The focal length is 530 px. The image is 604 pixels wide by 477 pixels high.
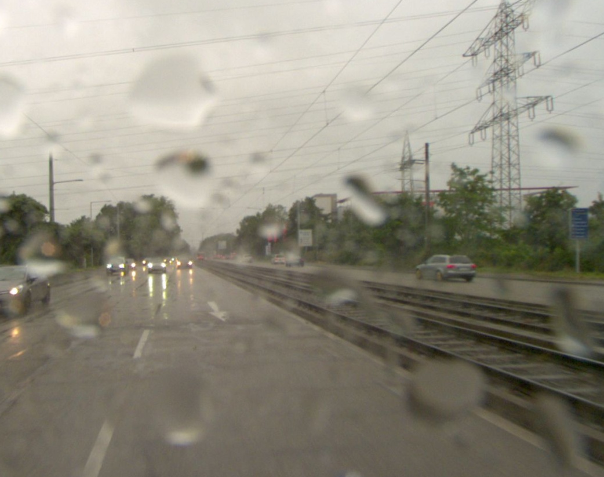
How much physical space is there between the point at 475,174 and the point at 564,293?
2723 centimetres

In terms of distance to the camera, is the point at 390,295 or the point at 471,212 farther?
the point at 471,212

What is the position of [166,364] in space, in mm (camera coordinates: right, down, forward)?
(-2091, 1912, 7645)

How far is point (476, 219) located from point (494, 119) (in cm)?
2914

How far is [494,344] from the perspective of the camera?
10857 mm

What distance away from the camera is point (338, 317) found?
49.3 feet

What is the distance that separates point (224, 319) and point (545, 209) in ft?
101

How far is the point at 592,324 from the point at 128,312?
11518 millimetres

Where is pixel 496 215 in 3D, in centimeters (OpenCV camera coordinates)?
(1537, -178, 4861)

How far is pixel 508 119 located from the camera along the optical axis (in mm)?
73416

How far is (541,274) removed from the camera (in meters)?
37.0

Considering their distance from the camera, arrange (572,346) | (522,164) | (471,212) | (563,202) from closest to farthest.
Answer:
(572,346) < (563,202) < (471,212) < (522,164)

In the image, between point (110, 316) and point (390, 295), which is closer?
point (110, 316)

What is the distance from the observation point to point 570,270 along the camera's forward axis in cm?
3638

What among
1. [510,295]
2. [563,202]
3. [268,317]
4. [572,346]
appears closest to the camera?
[572,346]

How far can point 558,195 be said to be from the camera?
3930 centimetres

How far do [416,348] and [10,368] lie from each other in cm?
728

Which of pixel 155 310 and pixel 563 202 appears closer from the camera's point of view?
pixel 155 310

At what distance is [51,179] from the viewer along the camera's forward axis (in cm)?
4256

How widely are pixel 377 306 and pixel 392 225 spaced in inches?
1558

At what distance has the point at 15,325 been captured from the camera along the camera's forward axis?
40.2 ft

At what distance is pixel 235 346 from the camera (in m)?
9.55

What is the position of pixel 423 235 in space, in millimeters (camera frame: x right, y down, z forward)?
(11016, -194, 55291)
